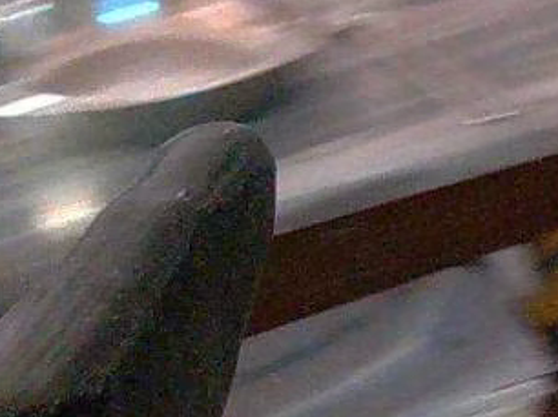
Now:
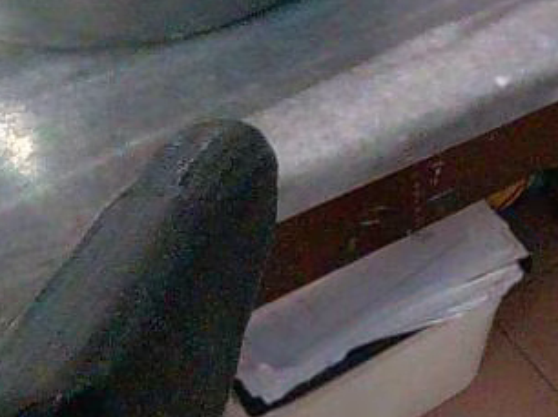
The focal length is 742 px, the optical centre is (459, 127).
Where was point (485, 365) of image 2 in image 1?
out of view
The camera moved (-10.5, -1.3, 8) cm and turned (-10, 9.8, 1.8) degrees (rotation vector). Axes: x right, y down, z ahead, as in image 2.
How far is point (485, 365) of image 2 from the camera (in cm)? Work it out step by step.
In image 1: out of view, so can't triangulate
Depth ≈ 96.3 cm
